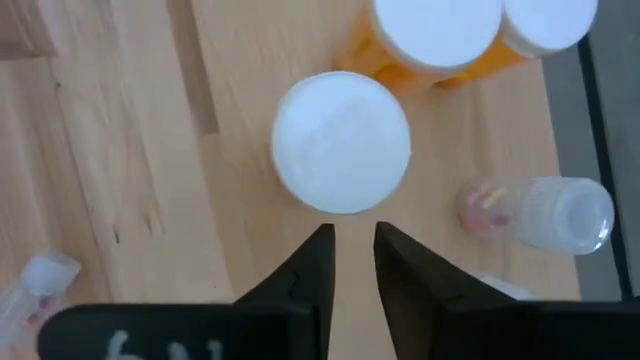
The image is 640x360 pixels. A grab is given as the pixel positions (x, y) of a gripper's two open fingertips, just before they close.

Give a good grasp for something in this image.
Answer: [[292, 65], [349, 229]]

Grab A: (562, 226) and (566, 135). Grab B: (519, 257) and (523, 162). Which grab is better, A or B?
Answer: B

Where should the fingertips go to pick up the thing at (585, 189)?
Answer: [[517, 263], [529, 156]]

